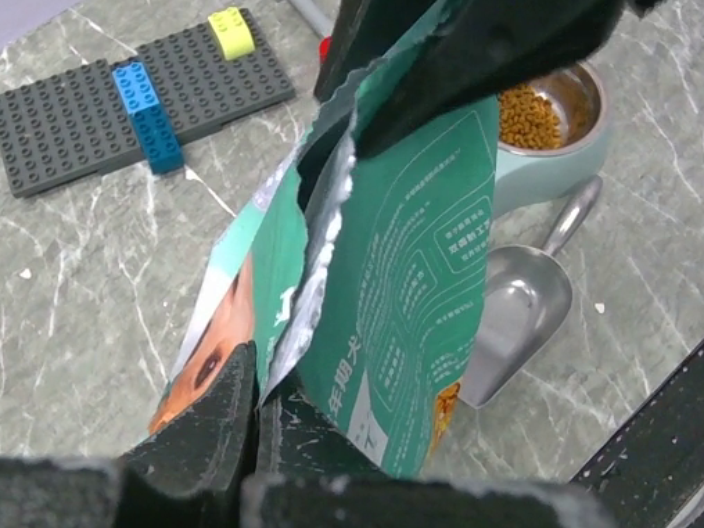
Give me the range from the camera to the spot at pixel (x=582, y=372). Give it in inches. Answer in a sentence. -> Looking through the camera, the spot at pixel (x=582, y=372) is about 19.5 in away.
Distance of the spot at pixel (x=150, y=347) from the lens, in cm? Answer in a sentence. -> Seen from the camera, the spot at pixel (x=150, y=347) lies at a depth of 48.8 cm.
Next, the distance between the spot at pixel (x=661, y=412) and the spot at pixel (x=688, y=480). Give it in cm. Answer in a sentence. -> The distance of the spot at pixel (x=661, y=412) from the spot at pixel (x=688, y=480) is about 5.1 cm.
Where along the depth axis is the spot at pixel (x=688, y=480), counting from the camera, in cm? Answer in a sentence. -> From the lens, the spot at pixel (x=688, y=480) is about 45.7 cm away.
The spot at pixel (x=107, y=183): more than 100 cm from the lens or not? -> no
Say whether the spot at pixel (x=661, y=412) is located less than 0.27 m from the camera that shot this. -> no
